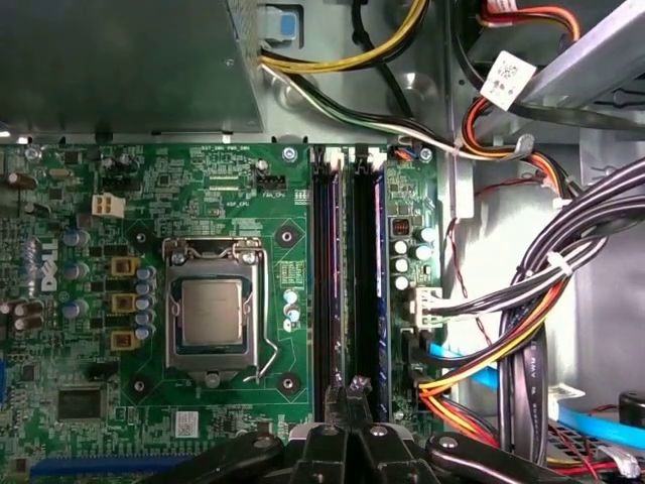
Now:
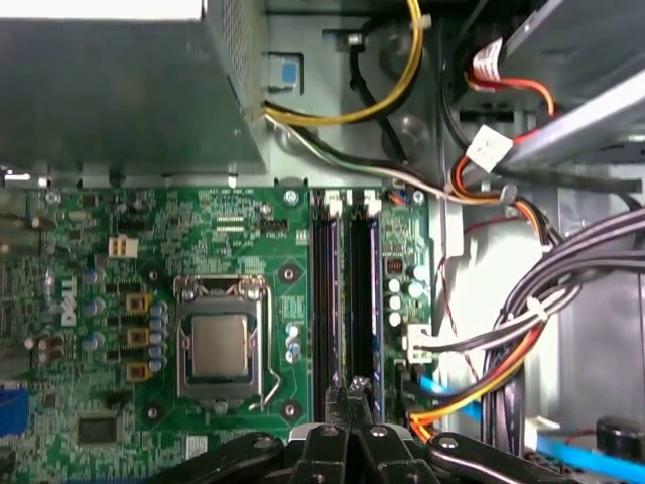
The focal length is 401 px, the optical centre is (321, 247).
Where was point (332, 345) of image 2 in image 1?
[333, 310]
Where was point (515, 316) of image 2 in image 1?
[534, 272]
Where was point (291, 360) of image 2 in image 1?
[289, 329]
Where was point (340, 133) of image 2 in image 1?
[342, 88]
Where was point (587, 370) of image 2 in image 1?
[606, 343]
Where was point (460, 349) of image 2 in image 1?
[473, 310]
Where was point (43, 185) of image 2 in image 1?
[24, 142]
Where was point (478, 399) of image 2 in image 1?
[493, 364]
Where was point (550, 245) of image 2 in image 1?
[571, 199]
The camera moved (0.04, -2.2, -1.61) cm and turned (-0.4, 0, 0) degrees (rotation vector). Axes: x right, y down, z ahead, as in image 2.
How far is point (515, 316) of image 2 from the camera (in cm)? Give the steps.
Match in image 1: (534, 272)
Lens distortion: small
Without the rotation = (534, 272) rotated by (0.4, 0, 0) degrees = (534, 269)
Shift in y = 269 - 316 = -47 px
Pixels from centre = 269 - 247 = 22 px
Depth = (focal length · move down - pixels from centre · move ahead) / shift = (401 · (-2.2) - 22 · (-1.61)) / (-47) = (-882.2 - (-35.42)) / (-47) = -846.78 / (-47) = 18.0 cm
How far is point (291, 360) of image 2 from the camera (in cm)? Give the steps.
Match in image 1: (289, 329)
Lens distortion: small
Without the rotation = (289, 329) rotated by (0.4, 0, 0) degrees = (289, 326)
Shift in y = 326 - 360 = -34 px
Pixels from centre = 326 - 247 = 79 px
Depth = (focal length · move down - pixels from centre · move ahead) / shift = (401 · (-2.2) - 79 · (-1.61)) / (-34) = (-882.2 - (-127.19)) / (-34) = -755.01 / (-34) = 22.2 cm
